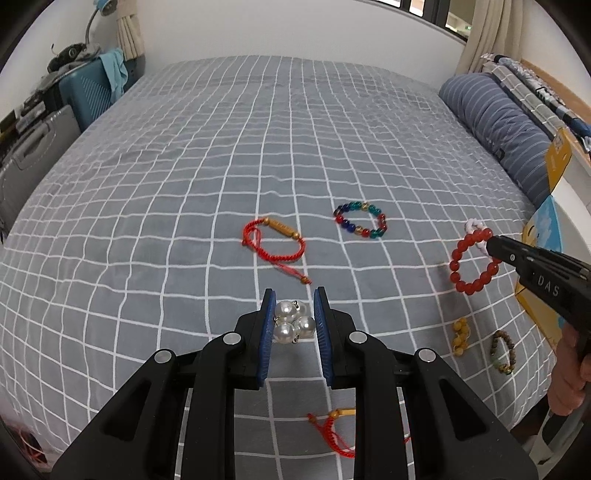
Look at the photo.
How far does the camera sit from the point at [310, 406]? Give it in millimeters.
152 mm.
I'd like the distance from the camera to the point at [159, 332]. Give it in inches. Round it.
7 in.
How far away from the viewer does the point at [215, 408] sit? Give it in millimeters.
44 mm.
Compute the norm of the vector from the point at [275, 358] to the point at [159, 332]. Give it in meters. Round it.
0.11 m.
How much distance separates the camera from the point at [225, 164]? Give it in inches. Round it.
13 in.
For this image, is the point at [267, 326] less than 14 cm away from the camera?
Yes.
